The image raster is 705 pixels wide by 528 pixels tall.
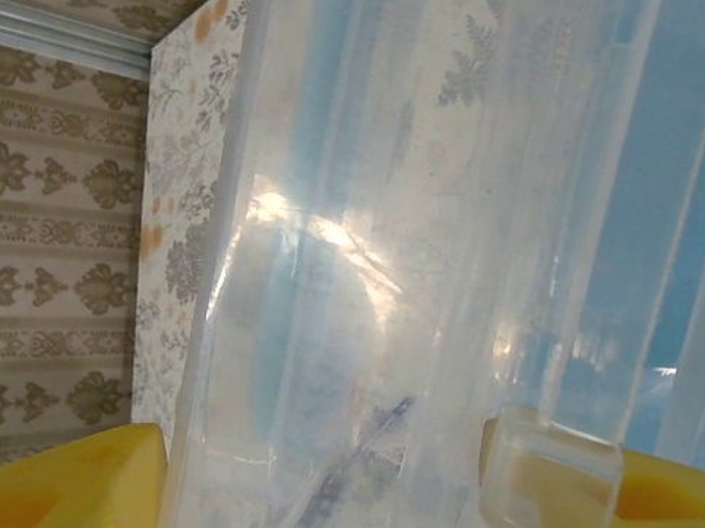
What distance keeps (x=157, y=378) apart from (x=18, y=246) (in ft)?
0.815

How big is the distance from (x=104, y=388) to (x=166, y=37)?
1.505ft

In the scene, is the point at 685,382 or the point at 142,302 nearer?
the point at 685,382

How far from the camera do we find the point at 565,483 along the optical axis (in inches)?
2.83

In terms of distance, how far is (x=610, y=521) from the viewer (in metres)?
0.064

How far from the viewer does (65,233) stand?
0.712m

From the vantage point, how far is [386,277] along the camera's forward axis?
176mm

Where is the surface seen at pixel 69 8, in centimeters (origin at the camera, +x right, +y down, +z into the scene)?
(-34.5, -31.2, 65.7)

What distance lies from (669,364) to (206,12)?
57.5 cm

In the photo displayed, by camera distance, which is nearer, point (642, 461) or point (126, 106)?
point (642, 461)

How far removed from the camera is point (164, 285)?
630 mm

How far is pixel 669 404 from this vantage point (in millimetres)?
164

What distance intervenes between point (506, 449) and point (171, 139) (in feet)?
2.056

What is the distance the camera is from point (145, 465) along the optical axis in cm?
8.3

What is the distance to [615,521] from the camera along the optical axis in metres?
0.064

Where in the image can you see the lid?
(432,174)

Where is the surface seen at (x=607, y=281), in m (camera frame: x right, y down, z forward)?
(0.072, 0.005, 0.166)

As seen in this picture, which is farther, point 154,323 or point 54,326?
point 54,326
